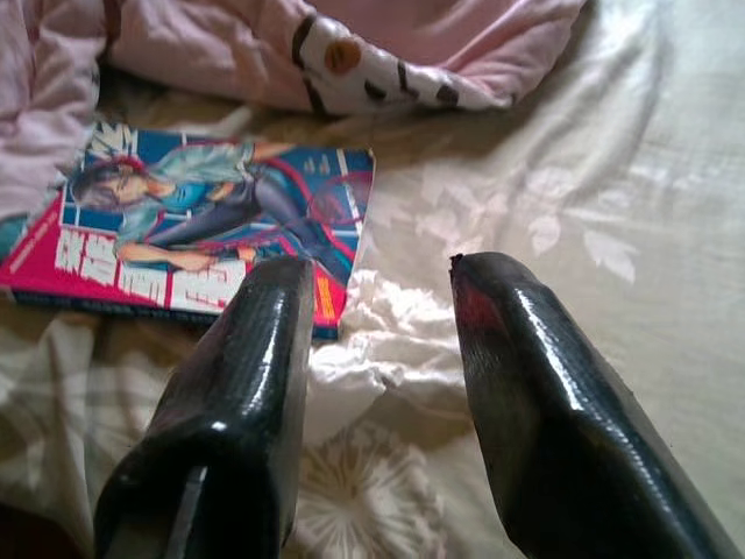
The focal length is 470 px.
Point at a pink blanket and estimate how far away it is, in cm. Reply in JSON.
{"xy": [340, 57], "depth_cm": 33.0}
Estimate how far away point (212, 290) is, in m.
0.256
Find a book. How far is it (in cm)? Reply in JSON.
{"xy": [156, 227], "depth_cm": 28.7}
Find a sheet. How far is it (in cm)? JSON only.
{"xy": [603, 181], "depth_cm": 32.9}
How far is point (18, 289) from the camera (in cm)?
25.9
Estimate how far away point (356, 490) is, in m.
0.215
